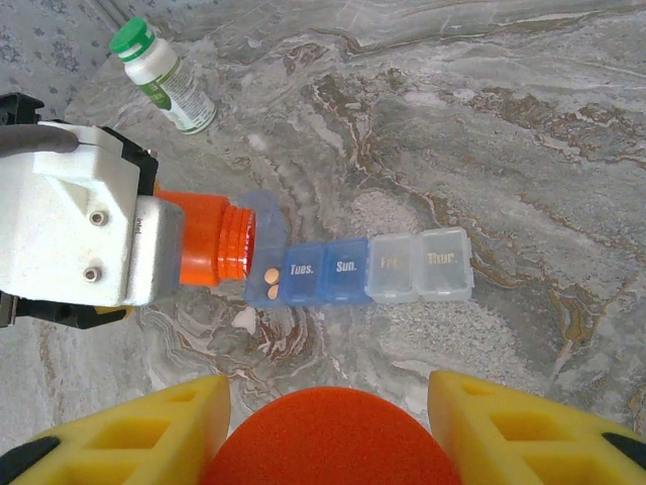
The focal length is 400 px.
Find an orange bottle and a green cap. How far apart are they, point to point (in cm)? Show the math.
Orange bottle: at (220, 229), depth ≈ 21.3 cm
Green cap: at (133, 39), depth ≈ 34.6 cm
Difference in the image plane ≈ 20.6 cm
Depth difference = 34.6 − 21.3 = 13.3 cm
Total distance = √(difference in the image plane² + depth difference²) = √(20.6² + 13.3²) = 24.5 cm
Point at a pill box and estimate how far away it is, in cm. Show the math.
Location: (442, 273)
Edge pixels: (441, 230), (444, 300)
Size in the image = √((444 − 441)² + (300 − 230)²) = 70 px
True size ≈ 4.3 cm
Depth = focal length × true size / size in the image = 400 × 4.3 / 70 = 24.6 cm
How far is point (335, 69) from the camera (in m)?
0.385
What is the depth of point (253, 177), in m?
0.351
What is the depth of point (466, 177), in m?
0.264
